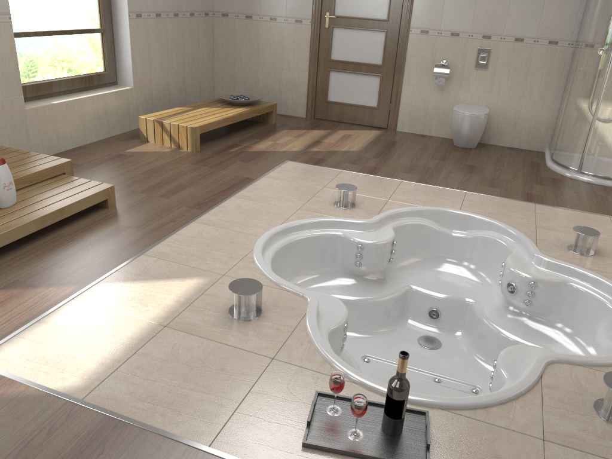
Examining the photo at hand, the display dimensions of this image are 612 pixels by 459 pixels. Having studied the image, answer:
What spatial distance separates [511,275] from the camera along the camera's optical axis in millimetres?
3059

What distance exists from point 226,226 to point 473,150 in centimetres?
306

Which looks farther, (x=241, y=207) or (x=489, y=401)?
(x=241, y=207)

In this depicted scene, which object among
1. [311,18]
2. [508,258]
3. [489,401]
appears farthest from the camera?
[311,18]

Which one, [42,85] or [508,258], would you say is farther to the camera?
[42,85]

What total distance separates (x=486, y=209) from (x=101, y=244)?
255cm

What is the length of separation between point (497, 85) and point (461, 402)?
4.20m

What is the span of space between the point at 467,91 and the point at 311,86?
1698 millimetres

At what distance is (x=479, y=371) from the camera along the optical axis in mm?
3107

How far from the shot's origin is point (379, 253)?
3297 mm

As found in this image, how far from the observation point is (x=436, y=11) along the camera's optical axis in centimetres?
525

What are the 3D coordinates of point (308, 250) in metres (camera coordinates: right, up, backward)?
(0.02, -0.13, -3.34)

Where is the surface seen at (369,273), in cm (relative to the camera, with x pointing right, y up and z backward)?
(42, -29, -346)

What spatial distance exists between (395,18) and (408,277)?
10.2ft

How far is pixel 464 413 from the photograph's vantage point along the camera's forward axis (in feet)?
6.15

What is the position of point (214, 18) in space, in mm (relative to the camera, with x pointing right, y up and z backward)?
(-1060, 2441, -6123)

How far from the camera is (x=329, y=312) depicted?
250cm

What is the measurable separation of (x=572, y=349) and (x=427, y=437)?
1.61 meters

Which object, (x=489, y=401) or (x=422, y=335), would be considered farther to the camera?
(x=422, y=335)

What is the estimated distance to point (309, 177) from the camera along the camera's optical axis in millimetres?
4164

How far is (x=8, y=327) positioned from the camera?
217 centimetres

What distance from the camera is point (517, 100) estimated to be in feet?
17.3

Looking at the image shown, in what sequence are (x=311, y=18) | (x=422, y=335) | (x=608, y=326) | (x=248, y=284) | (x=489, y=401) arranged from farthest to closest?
(x=311, y=18)
(x=422, y=335)
(x=608, y=326)
(x=248, y=284)
(x=489, y=401)
